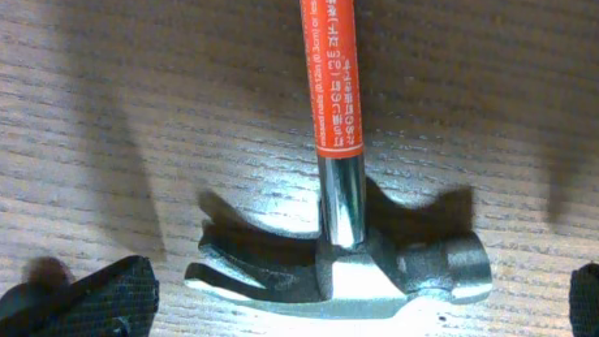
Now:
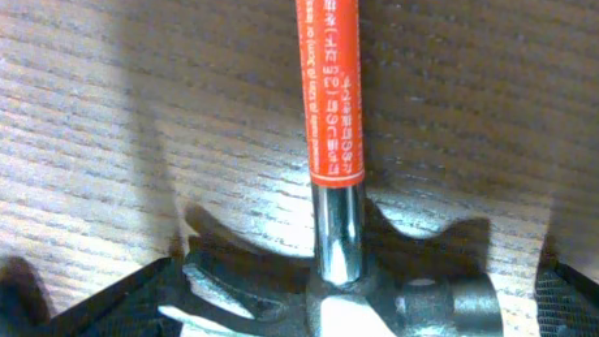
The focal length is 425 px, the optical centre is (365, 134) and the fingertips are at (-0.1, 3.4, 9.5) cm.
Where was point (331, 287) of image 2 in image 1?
[340, 250]
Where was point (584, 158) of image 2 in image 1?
[557, 119]
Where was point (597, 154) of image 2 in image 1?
[567, 115]
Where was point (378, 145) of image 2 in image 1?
[380, 121]
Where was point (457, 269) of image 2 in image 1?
[447, 230]
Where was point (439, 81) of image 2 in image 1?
[432, 62]
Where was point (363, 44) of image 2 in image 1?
[361, 32]
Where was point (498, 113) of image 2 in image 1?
[484, 86]
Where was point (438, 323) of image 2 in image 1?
[435, 276]
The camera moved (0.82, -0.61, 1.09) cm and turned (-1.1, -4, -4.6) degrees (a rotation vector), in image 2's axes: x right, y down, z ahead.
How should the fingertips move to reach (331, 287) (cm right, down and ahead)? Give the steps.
Same point in image 1: (340, 250)
Lens distortion: small
Without the rotation = (340, 250) rotated by (1.1, 4, 4.6) degrees = (361, 240)
Shift in y = 240 − 287 = -47 px
Pixels from centre = 240 − 134 = 106 px
Depth = (focal length × move down − pixels from centre × move ahead) ÷ shift = (425 × (-0.61) − 106 × 1.09) ÷ (-47) = (-259.25 − 115.54) ÷ (-47) = -374.79 ÷ (-47) = 8.0 cm
Right of the camera = (x − centre x) × depth ÷ focal length = (331 − 365) × 8.0 ÷ 425 = -0.6 cm
Down from the camera = (y − centre y) × depth ÷ focal length = (287 − 134) × 8.0 ÷ 425 = 2.9 cm
Offset = (right, down, depth) − fingertips = (-0.6, 2.9, 8.0) − (-0.1, 3.4, 9.5) = (-0.5, -0.5, -1.5) cm
Would closing now pinch that exact spot? maybe
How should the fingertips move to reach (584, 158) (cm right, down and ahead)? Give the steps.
Same point in image 1: (557, 119)
Lens distortion: small
Without the rotation = (557, 119) rotated by (1.1, 4, 4.6) degrees = (595, 127)
Shift in y = 127 − 158 = -31 px
Pixels from centre = 127 − 134 = -7 px
Depth = (focal length × move down − pixels from centre × move ahead) ÷ shift = (425 × (-0.61) − (-7) × 1.09) ÷ (-31) = (-259.25 − (-7.63)) ÷ (-31) = -251.62 ÷ (-31) = 8.1 cm
Right of the camera = (x − centre x) × depth ÷ focal length = (584 − 365) × 8.1 ÷ 425 = 4.2 cm
Down from the camera = (y − centre y) × depth ÷ focal length = (158 − 134) × 8.1 ÷ 425 = 0.5 cm
Offset = (right, down, depth) − fingertips = (4.2, 0.5, 8.1) − (-0.1, 3.4, 9.5) = (4.3, -2.9, -1.4) cm
Would closing now pinch that exact spot? no
